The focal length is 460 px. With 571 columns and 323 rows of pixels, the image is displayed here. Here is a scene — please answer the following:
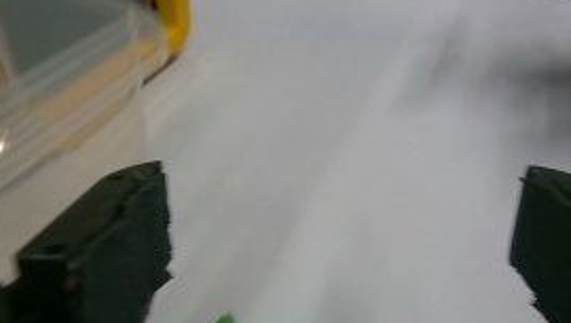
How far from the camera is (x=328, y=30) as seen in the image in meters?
0.37

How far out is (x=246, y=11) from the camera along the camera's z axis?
1.251 feet

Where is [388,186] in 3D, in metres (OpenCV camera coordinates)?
(0.055, 0.014, 0.246)

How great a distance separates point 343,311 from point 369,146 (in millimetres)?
110

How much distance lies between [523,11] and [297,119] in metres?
0.29

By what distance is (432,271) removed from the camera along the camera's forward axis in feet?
0.68

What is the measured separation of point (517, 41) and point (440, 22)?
2.59 inches

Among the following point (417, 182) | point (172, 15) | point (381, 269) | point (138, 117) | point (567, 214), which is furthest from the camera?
point (172, 15)

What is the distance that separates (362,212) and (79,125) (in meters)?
0.15

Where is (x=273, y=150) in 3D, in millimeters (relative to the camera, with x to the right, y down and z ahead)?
(-6, -6, 259)

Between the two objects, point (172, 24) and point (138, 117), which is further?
point (172, 24)

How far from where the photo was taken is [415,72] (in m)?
0.34

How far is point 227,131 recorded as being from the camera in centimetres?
26.7

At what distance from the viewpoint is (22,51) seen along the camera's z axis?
178 millimetres

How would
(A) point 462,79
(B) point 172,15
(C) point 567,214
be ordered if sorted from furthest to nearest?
(A) point 462,79, (B) point 172,15, (C) point 567,214

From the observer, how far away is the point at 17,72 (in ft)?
0.62

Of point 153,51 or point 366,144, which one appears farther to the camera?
point 366,144

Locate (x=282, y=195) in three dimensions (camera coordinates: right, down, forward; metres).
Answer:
(-0.001, 0.017, 0.234)

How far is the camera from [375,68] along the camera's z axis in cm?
33.4

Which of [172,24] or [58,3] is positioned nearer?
[58,3]

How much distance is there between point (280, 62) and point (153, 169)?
24.8 centimetres

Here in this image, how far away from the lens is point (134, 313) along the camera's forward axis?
80 mm
